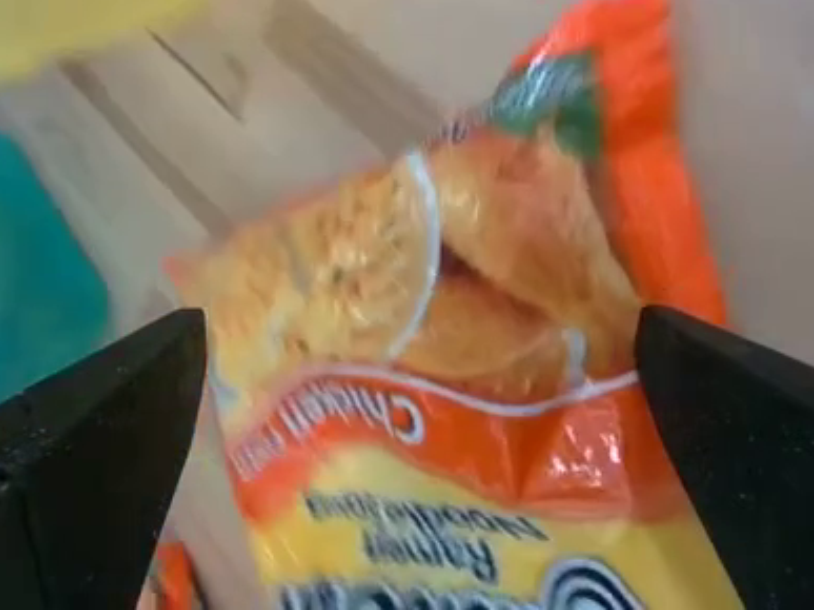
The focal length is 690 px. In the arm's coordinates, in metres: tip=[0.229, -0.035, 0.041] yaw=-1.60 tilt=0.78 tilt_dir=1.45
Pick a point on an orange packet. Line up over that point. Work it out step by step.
Orange packet: at (482, 358)
Where the gripper would land: (463, 332)
Error right in the image ≈ 0.003 m
Error up in the image ≈ -0.004 m
Image right, in the arm's axes = (cos(yaw), sin(yaw)) = (cos(-1.60), sin(-1.60)) = (-0.029, -1.000)
Image up, in the arm's axes = (-sin(yaw), cos(yaw)) = (1.000, -0.029)
Move = error right * image right + error up * image up = 0.003 * (-0.029, -1.000) + (-0.004) * (1.000, -0.029) = (-0.004, -0.003) m
Target = tip + move = (0.229, -0.035) + (-0.004, -0.003) = (0.225, -0.038) m
Length of the move = sqrt((-0.004)^2 + (-0.003)^2) = 0.005 m
Lined up already (within 0.02 m)? 0.005 < 0.02, so yes
